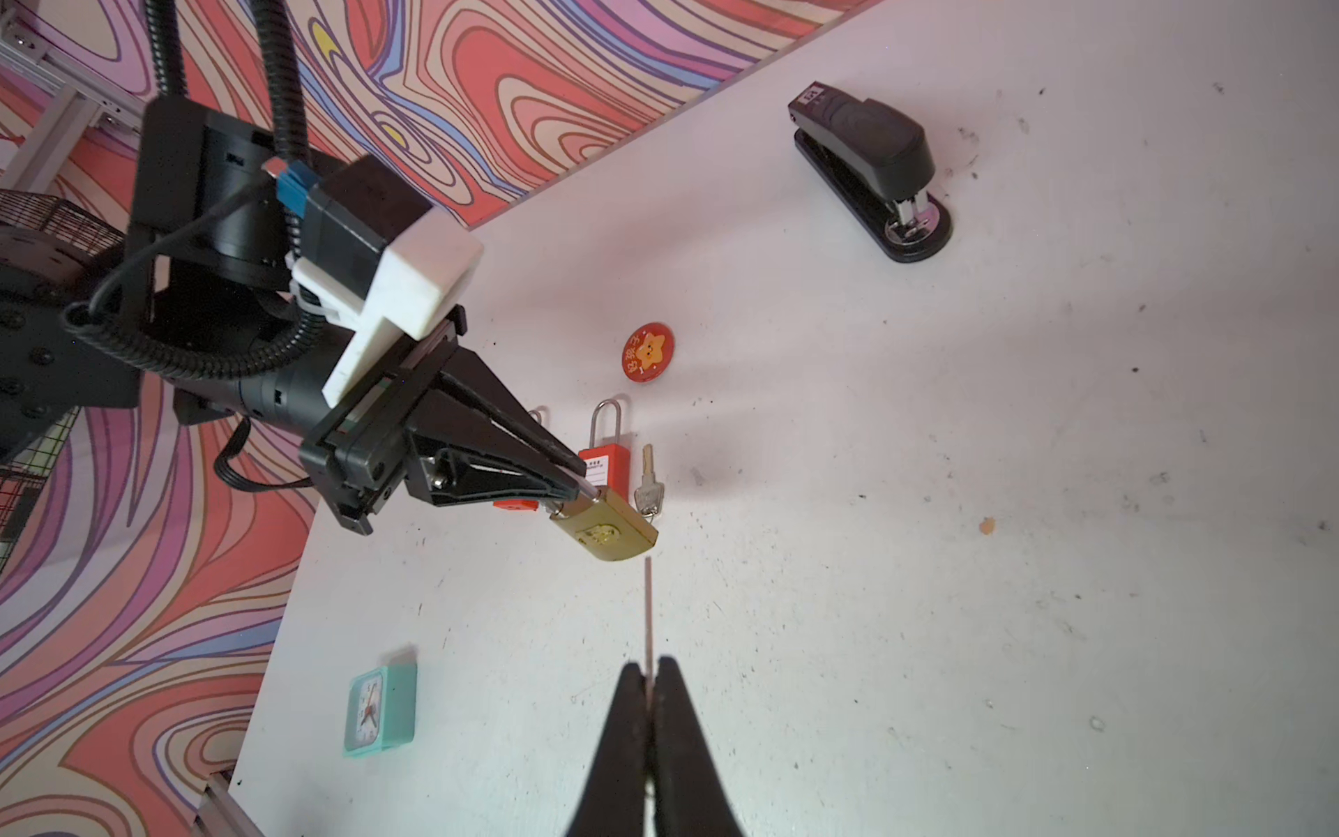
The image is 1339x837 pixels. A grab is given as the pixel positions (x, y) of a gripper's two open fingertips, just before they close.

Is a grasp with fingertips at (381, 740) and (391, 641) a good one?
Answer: No

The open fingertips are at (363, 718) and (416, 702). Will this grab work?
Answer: Yes

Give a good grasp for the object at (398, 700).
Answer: [[386, 763], [391, 662]]

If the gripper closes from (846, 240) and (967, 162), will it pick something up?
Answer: No

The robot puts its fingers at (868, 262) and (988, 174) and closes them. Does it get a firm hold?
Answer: No

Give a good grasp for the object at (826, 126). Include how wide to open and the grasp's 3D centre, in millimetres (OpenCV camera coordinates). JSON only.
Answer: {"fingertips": [[806, 183], [900, 103]], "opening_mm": 65, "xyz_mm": [133, -162, 297]}

